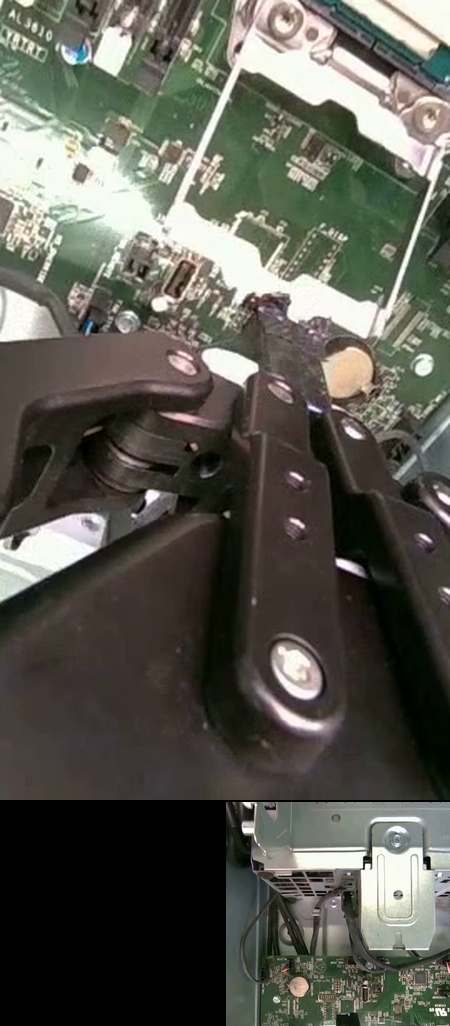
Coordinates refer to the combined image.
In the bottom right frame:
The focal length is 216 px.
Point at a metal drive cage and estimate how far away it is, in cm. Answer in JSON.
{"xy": [396, 883], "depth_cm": 13.9}
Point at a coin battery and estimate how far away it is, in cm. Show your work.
Position in the image: (299, 986)
Edge pixels: (291, 993), (306, 978)
Span in pixels = √((306 - 291)² + (993 - 978)²) = 21 px
Physical span ≈ 2.1 cm
Depth = focal length · physical span / span in pixels = 216 · 2.1 / 21 = 21.6 cm
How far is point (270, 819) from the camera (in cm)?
10.0
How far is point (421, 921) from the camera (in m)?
0.138
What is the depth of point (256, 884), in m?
0.212
